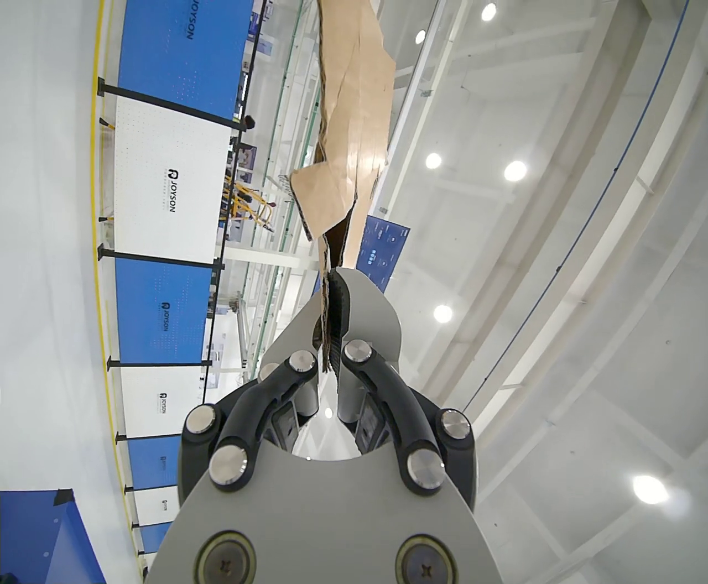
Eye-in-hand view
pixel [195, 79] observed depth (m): 2.13
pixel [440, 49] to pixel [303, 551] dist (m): 5.13
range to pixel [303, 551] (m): 0.05
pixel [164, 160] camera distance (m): 2.34
